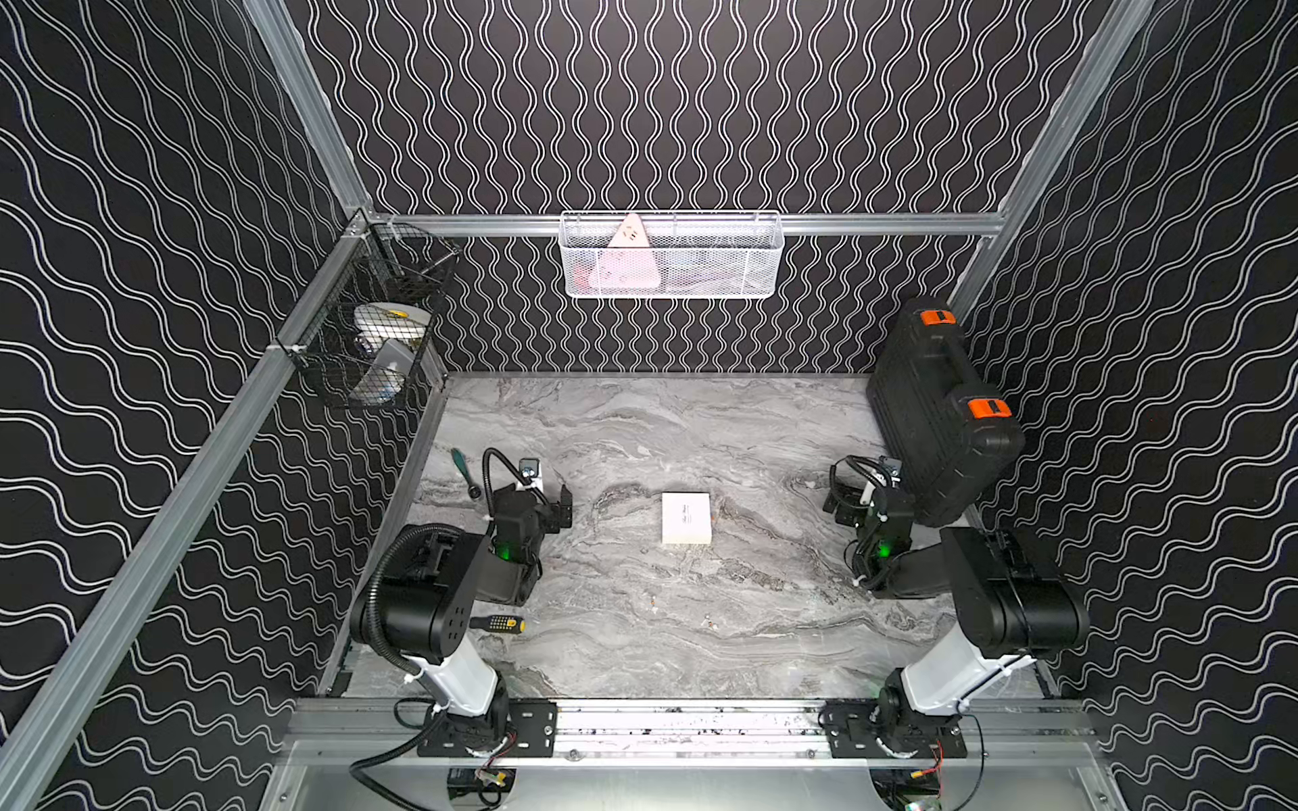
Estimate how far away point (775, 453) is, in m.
1.095
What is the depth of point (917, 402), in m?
0.938
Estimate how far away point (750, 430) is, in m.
1.131
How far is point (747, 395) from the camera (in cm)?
119.6
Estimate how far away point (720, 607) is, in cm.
88.0
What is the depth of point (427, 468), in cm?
106.3
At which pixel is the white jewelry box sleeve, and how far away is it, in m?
(687, 518), 0.948 m
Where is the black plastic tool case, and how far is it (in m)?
(927, 401), 0.916 m
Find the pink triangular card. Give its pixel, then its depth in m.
(633, 261), 0.878 m
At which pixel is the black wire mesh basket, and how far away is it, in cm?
(368, 338), 83.9 cm
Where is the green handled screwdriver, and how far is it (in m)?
(474, 491), 1.007 m
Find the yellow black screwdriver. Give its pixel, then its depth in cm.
(474, 622), 83.7 cm
